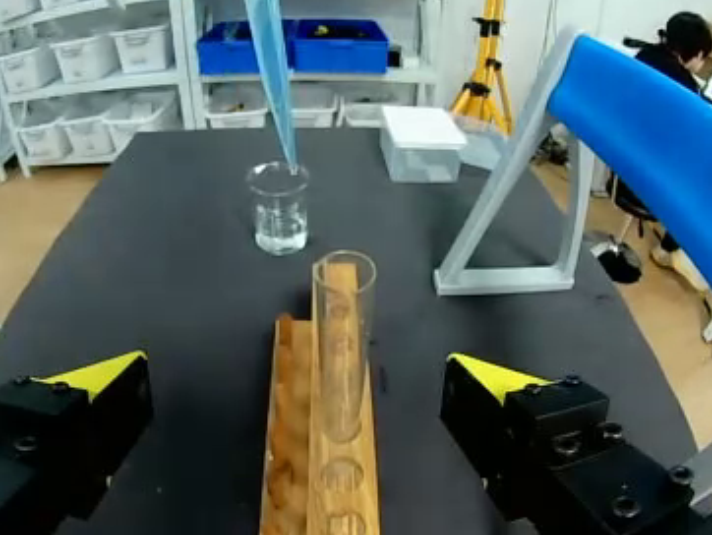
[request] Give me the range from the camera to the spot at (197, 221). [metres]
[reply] About 0.483 metres from the camera.
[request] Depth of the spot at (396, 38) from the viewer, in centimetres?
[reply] 208.1 centimetres.
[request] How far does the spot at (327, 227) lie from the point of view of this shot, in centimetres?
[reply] Its depth is about 49.2 centimetres.
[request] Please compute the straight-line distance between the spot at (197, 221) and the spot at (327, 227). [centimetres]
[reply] Somewhere around 16.1 centimetres.
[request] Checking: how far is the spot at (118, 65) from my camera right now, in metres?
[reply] I'd estimate 1.730 metres.
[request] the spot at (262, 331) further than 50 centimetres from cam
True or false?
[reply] false
